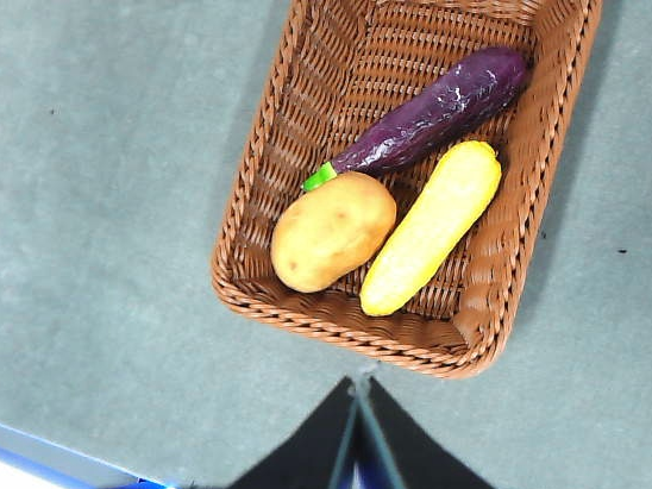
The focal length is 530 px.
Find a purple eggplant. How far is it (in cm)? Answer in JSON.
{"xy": [478, 86], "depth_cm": 35.3}
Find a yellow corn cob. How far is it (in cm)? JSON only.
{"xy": [459, 189], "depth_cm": 34.4}
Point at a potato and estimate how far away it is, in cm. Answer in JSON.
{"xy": [333, 229], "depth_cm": 33.7}
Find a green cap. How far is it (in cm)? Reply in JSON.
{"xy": [325, 173], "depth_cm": 37.4}
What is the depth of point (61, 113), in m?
0.452
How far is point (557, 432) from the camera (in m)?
0.371
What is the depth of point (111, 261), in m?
0.431
